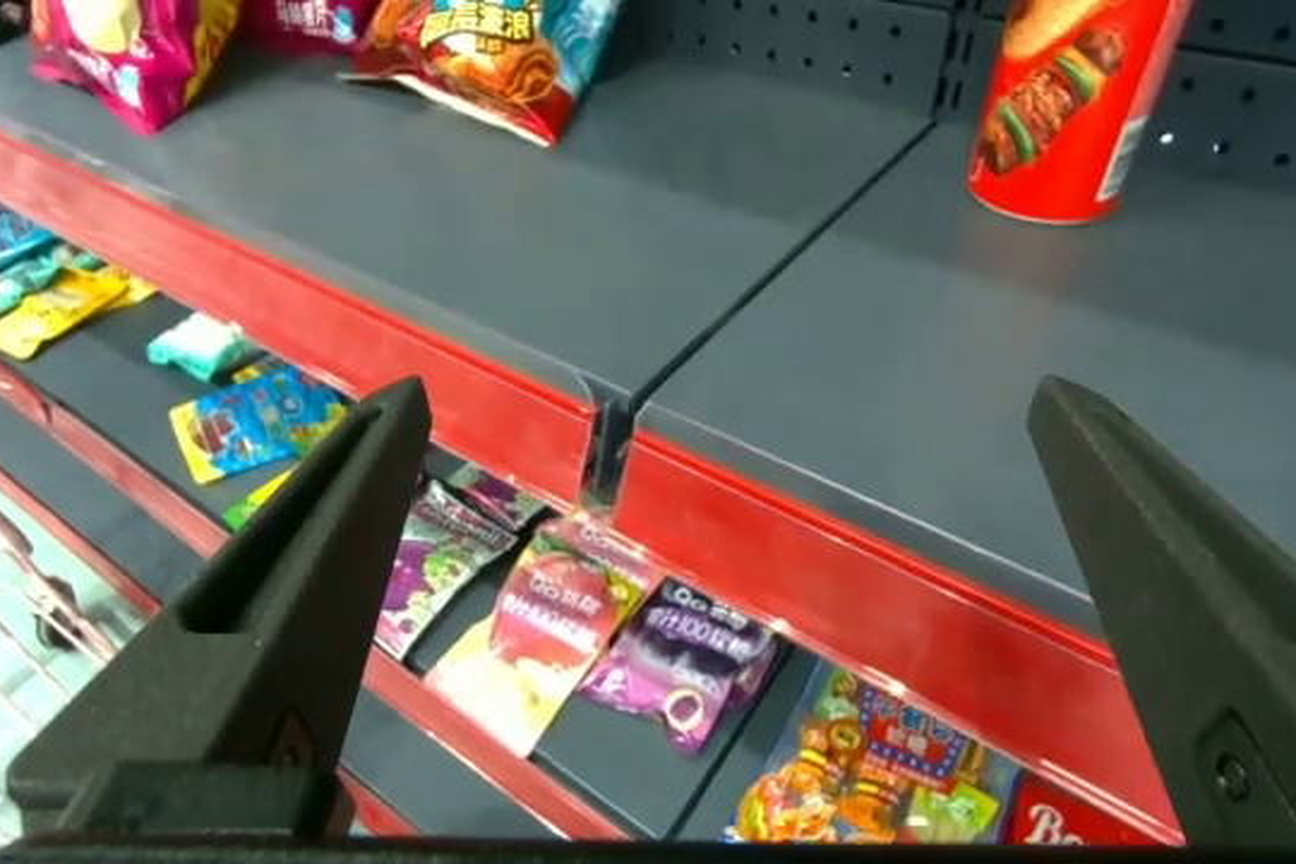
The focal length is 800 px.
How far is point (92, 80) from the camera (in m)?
0.454
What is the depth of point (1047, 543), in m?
0.218
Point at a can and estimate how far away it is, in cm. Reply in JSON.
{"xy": [1086, 56], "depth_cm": 30.5}
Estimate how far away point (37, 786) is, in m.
0.064
